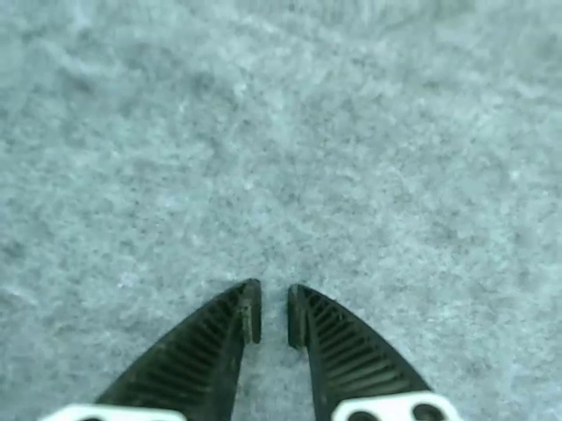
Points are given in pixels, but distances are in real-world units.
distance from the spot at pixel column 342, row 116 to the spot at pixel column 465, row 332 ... 8 cm.
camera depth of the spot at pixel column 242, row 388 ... 13 cm.
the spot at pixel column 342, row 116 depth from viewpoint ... 11 cm.
